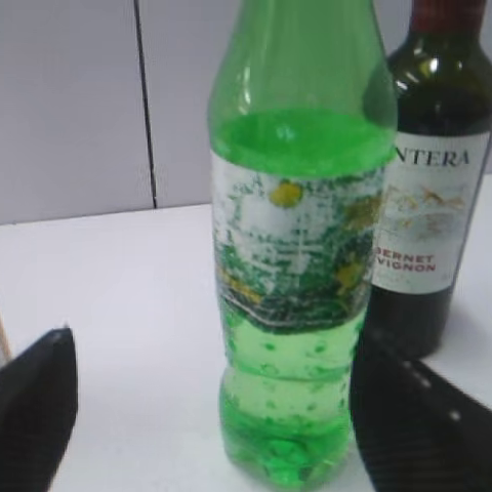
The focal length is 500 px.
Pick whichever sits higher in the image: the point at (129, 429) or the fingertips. The fingertips.
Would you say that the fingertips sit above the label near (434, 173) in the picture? No.
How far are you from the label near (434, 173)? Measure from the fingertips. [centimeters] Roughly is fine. 16 centimetres.
